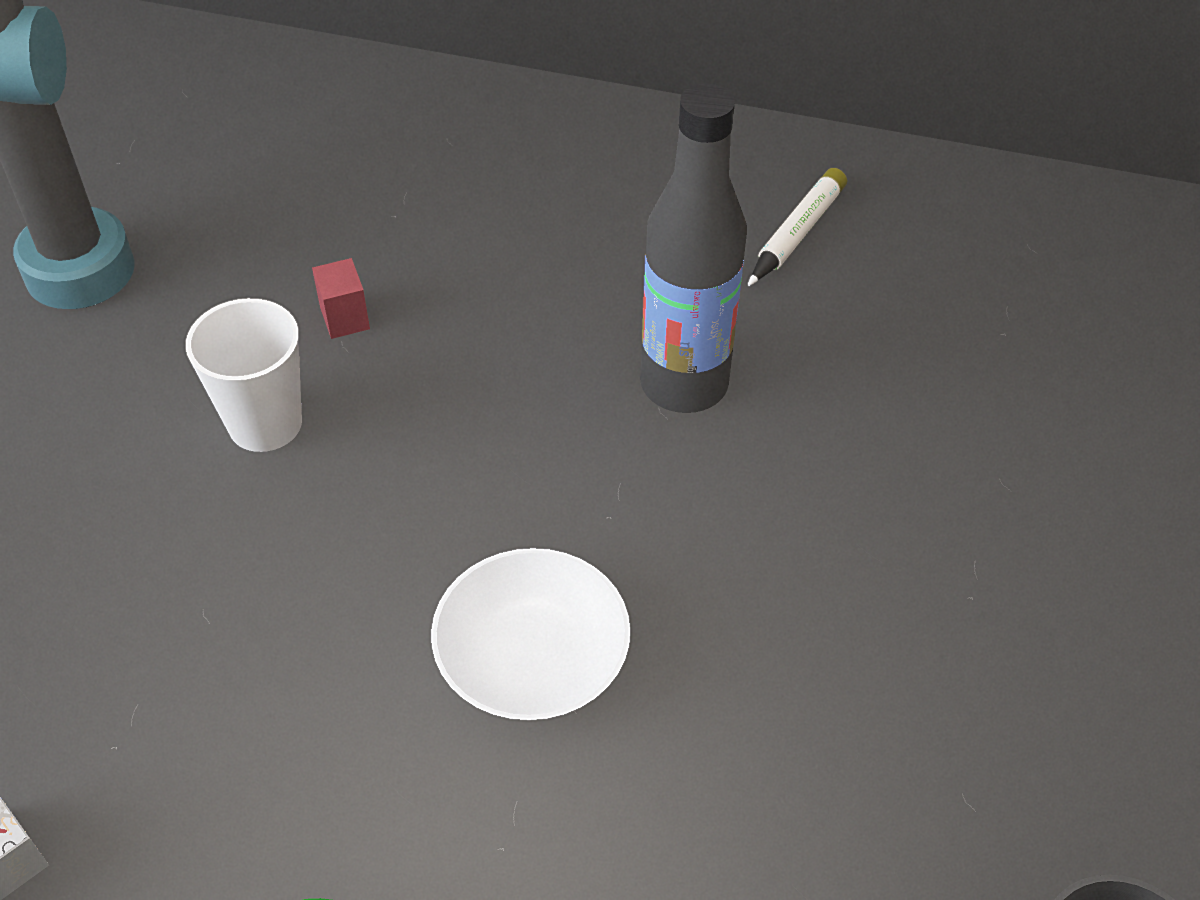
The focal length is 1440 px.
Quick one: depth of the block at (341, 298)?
0.963 m
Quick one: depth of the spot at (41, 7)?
0.867 m
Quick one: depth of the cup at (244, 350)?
0.921 m
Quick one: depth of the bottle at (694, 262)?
0.842 m
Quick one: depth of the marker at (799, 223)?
1.039 m
